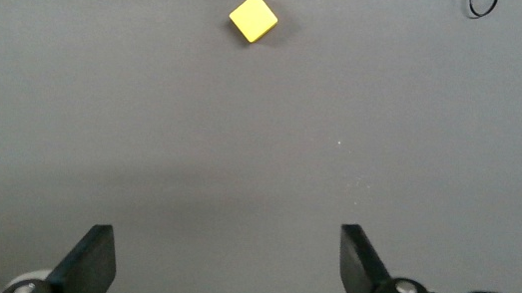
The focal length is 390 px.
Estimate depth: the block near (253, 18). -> around 21.4 in
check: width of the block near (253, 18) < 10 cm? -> yep
